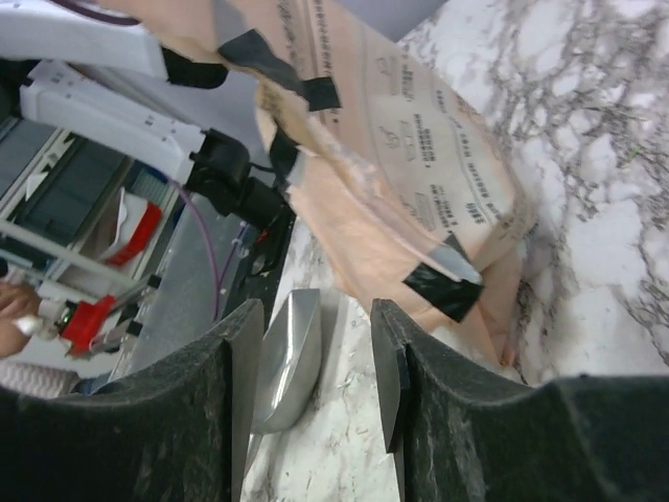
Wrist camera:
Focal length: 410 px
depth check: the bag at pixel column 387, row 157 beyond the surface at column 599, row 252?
no
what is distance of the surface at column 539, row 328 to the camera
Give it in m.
0.249 m
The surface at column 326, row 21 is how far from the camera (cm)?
22.1 cm
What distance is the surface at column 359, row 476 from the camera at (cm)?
29.3 cm
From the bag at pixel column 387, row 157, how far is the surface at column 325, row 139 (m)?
0.046 m
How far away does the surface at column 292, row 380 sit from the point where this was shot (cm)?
34.8 cm
